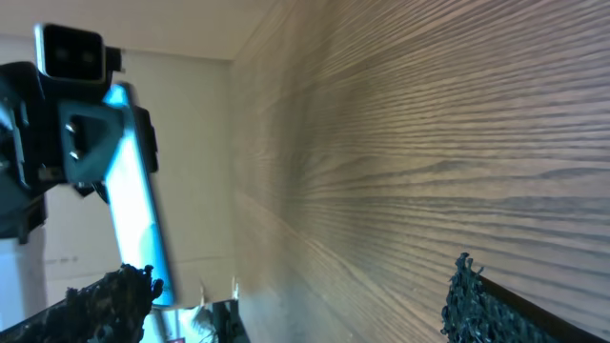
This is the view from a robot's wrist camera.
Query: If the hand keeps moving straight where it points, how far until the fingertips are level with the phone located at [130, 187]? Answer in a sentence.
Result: Along the tool axis, the phone located at [130, 187] sits beyond the tool tip by 11.7 centimetres.
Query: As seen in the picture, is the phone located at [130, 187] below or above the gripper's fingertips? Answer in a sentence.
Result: The phone located at [130, 187] appears above the gripper's fingertips in the picture.
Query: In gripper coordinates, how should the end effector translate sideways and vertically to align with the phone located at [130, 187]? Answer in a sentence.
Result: In the tool frame, pointing the fingers straight at the phone located at [130, 187] calls for a shift of 12.1 centimetres left and 2.9 centimetres down.
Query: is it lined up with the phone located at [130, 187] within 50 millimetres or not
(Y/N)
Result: N.
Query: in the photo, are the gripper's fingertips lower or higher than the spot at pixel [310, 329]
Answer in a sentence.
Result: In the photo, the gripper's fingertips appear higher than the spot at pixel [310, 329].
